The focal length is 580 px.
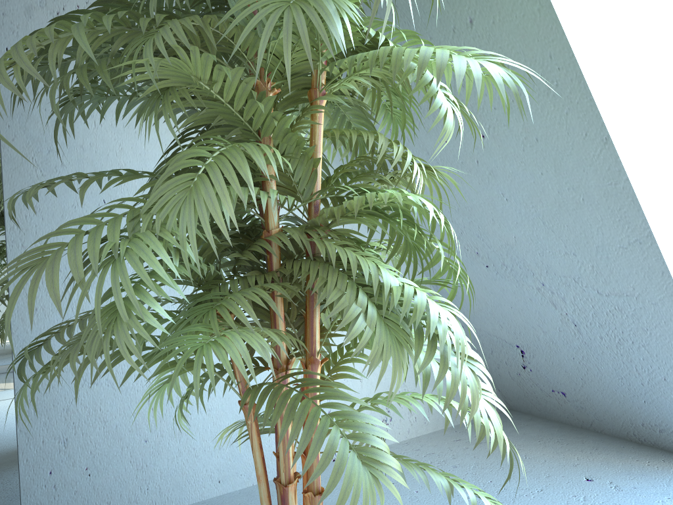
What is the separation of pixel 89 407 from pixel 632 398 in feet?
6.58

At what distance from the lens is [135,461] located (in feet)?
6.47

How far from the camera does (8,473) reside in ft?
5.83

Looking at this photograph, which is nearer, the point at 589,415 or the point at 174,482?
the point at 174,482

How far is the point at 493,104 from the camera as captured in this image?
70.5 inches

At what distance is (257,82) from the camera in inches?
38.9

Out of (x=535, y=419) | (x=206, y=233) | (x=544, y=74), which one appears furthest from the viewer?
(x=535, y=419)

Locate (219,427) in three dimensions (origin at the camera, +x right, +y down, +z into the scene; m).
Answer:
(-0.43, 0.64, 2.14)

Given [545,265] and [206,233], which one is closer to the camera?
[206,233]

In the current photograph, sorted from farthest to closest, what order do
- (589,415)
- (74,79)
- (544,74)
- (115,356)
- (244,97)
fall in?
1. (589,415)
2. (74,79)
3. (544,74)
4. (115,356)
5. (244,97)

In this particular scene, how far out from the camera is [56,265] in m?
0.72

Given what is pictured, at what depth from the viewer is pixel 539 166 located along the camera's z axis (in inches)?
72.2

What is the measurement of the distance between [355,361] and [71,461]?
1.23 m

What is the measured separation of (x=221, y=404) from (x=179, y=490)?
32 centimetres

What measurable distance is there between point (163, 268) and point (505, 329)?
209 cm

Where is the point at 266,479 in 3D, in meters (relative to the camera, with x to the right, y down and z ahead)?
(-0.13, 0.43, 1.10)

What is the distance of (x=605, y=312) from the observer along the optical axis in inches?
81.5

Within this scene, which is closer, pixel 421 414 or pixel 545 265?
pixel 545 265

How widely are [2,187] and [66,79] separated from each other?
1.13 metres

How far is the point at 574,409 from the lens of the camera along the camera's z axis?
262cm

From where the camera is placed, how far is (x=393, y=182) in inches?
48.5

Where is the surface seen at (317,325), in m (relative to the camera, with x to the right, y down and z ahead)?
(-0.04, 0.13, 1.08)

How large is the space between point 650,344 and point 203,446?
162 centimetres
